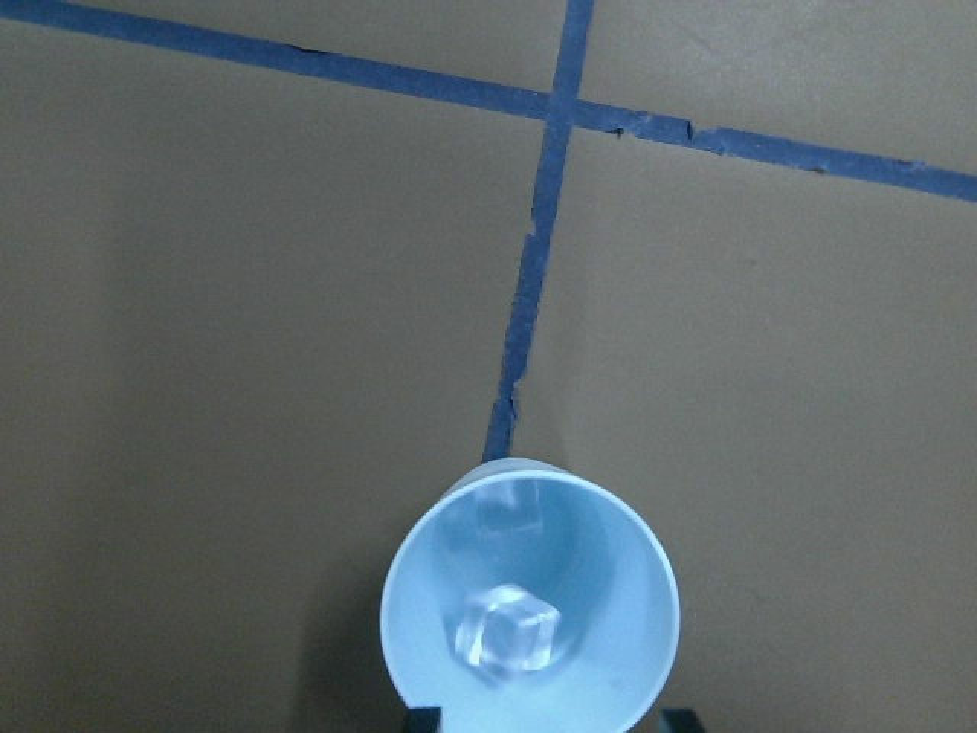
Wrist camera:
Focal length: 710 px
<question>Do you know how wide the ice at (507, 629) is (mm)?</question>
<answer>31 millimetres.</answer>
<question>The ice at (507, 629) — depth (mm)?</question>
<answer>245 millimetres.</answer>
